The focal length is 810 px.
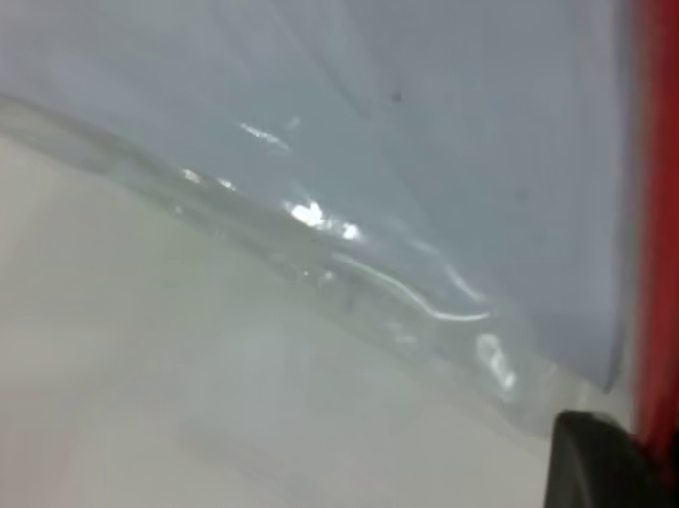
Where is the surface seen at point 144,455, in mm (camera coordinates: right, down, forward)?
(-43, 44, 179)

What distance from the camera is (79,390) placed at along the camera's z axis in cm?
18.8

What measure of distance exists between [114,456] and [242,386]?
35 millimetres

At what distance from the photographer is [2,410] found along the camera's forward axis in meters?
0.195

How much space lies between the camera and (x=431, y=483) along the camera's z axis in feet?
0.510

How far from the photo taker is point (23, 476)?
0.189 m

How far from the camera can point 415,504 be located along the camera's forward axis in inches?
6.14

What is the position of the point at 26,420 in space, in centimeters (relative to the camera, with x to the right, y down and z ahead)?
(-7.4, 3.9, 19.1)

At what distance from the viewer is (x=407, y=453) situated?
0.520 ft

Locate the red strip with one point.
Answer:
[675, 188]

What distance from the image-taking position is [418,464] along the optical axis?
0.516 ft

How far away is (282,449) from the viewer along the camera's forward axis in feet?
0.549
